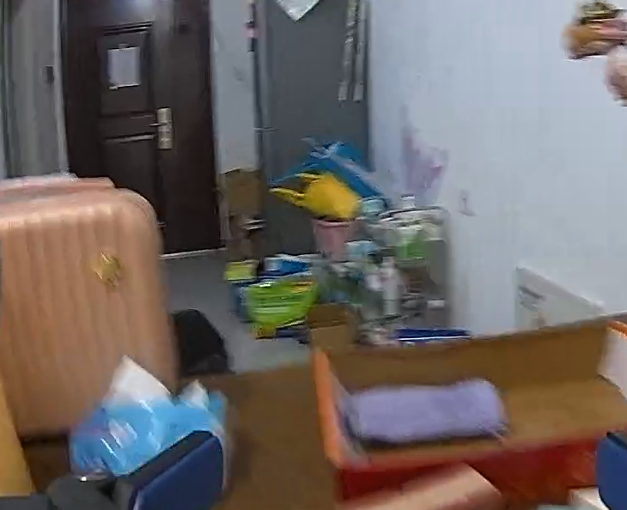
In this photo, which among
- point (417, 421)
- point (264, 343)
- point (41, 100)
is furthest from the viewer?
point (41, 100)

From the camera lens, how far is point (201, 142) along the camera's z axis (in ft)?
15.663

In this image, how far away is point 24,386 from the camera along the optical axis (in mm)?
590

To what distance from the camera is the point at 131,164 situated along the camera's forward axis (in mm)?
4708

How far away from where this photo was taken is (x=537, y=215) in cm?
164.1

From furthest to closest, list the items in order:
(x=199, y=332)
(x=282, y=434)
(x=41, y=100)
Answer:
(x=41, y=100), (x=199, y=332), (x=282, y=434)

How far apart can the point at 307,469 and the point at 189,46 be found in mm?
4530

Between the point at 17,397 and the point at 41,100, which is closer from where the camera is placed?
the point at 17,397

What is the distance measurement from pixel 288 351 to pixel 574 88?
1825mm

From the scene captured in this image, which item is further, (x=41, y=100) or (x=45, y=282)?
(x=41, y=100)

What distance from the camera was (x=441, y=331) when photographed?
2239mm

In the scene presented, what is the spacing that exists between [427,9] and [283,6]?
0.998 meters

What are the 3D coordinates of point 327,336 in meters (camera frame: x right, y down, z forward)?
(0.051, 0.300, 2.372)

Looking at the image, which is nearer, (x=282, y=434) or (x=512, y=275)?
(x=282, y=434)

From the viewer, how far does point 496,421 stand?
1.799 ft

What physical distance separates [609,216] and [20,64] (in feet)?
12.354

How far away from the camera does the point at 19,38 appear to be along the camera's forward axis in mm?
3733

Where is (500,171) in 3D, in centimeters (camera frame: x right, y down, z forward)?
(54.5, -25.1, 182.7)

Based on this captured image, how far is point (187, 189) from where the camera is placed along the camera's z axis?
4.827 metres

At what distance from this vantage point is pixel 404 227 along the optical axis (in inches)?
89.06

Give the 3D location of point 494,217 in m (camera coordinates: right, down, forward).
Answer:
(0.551, -0.117, 1.911)

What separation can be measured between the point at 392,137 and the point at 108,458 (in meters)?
2.507

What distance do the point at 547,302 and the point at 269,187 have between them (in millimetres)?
1876
